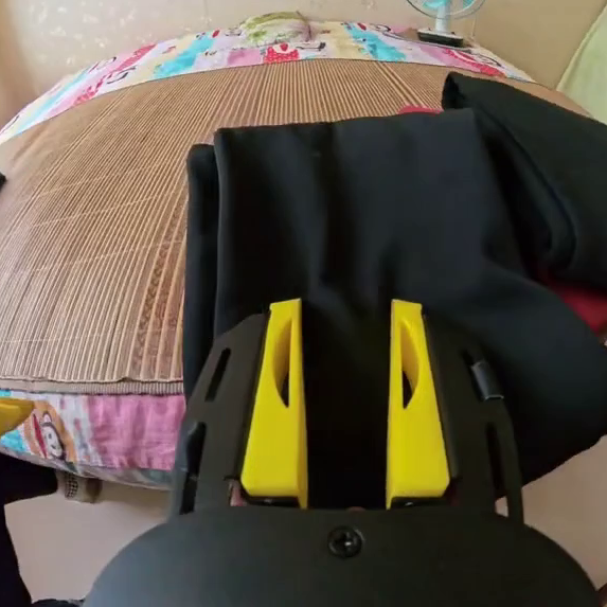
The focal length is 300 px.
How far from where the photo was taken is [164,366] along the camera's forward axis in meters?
0.181

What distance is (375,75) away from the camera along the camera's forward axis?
512 millimetres

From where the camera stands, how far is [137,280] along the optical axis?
0.226 metres

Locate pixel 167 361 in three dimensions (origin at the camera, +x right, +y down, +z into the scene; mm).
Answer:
(-90, 37, 183)

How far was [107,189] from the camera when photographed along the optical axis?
1.058ft

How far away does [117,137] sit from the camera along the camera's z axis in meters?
0.424

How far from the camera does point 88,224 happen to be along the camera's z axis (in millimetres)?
283

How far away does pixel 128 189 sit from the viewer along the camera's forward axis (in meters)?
0.313

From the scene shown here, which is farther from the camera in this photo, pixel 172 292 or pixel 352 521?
pixel 172 292

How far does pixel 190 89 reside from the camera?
525 millimetres

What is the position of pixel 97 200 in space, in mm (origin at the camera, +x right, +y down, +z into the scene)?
(-257, -125, 310)

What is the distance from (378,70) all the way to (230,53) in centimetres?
50.0

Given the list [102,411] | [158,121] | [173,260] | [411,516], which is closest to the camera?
[411,516]

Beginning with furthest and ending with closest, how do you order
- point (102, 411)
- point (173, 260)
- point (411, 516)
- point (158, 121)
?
point (158, 121)
point (173, 260)
point (102, 411)
point (411, 516)

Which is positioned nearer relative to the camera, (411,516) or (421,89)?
(411,516)

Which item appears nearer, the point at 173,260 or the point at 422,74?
the point at 173,260

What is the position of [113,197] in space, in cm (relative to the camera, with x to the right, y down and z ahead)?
(-23.0, -12.5, 30.7)

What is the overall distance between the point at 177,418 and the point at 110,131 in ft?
1.838

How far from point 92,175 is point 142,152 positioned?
82 mm

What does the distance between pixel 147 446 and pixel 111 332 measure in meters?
0.088

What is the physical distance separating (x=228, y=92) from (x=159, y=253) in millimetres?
432

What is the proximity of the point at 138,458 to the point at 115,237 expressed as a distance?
0.676ft

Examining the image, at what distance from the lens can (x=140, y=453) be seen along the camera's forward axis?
0.163 m
